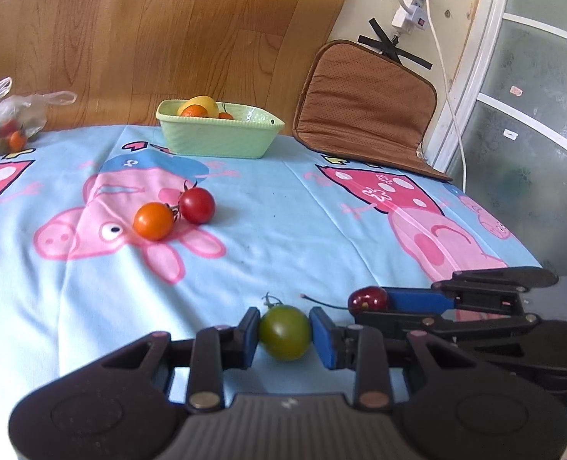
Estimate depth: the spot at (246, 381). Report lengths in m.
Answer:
0.135 metres
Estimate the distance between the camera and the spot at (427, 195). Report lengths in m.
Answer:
0.449 metres
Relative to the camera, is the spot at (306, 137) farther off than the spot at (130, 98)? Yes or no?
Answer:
Yes
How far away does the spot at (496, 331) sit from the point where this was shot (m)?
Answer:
0.110 metres
